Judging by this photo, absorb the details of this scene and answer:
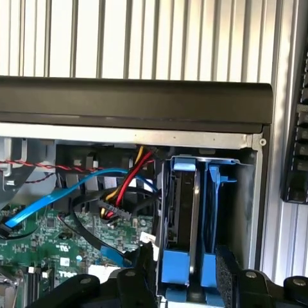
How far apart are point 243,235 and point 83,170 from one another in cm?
16.4

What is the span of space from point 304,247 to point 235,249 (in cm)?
18.4

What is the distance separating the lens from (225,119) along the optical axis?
17.5 centimetres

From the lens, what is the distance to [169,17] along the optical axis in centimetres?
34.9

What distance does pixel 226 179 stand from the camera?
217 mm

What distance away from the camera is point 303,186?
304mm

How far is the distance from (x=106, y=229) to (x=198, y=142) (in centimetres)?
22.6

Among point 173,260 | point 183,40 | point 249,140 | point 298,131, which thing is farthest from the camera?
point 183,40

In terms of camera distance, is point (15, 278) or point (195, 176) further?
point (15, 278)

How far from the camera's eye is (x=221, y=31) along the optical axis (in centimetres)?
34.0

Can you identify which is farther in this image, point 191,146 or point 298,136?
point 298,136

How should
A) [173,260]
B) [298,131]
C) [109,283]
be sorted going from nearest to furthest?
[109,283]
[173,260]
[298,131]

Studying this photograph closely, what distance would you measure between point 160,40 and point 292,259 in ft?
1.164

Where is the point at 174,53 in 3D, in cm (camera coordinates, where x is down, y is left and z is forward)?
(-13.9, -2.8, 35.0)

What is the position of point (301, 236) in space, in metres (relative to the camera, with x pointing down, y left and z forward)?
(0.113, -0.203, 0.336)

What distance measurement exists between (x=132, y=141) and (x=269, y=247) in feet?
0.898

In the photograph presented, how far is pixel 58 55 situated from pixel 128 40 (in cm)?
10.6

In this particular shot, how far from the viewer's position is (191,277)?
0.207 metres

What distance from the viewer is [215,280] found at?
0.195m

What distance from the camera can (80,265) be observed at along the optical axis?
35.5 cm

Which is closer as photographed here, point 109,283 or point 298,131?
point 109,283

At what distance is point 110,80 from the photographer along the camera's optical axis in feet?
0.637

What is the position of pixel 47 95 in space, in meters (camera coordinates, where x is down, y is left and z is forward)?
(-0.045, 0.081, 0.194)
